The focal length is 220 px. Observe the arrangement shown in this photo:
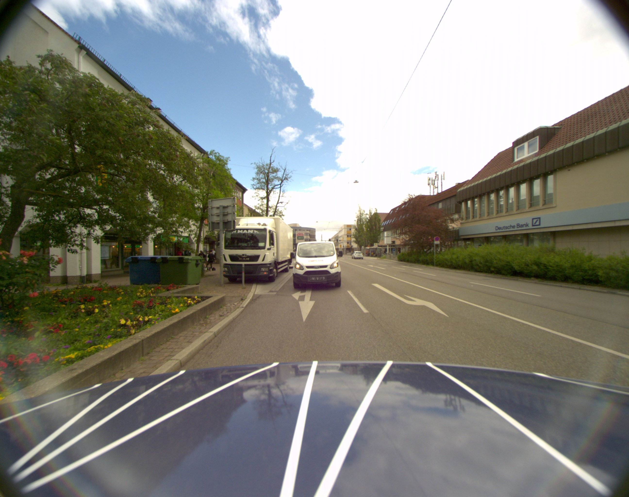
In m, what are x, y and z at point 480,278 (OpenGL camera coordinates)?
(9.77, -1.62, -13.13)

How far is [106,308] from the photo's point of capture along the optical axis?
522 centimetres

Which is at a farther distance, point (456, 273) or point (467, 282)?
point (456, 273)

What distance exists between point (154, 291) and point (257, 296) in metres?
3.43

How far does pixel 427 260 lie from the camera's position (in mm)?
22017

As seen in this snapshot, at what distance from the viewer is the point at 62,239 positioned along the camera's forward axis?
680 cm

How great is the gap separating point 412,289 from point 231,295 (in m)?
6.98

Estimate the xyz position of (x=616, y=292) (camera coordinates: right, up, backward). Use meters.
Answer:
(10.68, -1.47, -7.85)

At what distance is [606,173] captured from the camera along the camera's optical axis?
12509mm

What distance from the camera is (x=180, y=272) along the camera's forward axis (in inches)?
308

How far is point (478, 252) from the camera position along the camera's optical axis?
15218 mm

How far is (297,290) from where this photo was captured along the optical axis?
9.07 m

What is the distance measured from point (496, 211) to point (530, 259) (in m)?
11.7

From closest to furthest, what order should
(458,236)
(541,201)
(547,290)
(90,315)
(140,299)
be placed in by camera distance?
(90,315) → (140,299) → (547,290) → (541,201) → (458,236)

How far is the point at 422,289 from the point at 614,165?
14051mm

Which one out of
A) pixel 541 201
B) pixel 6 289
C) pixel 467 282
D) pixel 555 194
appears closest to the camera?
pixel 6 289

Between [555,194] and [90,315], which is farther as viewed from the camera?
[555,194]

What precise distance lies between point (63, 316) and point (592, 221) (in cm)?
2341

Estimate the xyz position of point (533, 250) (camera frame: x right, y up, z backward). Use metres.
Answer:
(12.00, 0.05, -12.15)

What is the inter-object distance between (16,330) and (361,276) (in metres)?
12.5

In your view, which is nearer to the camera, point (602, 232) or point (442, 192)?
point (602, 232)

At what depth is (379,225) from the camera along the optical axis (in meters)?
54.9

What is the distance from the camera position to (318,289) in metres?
9.53
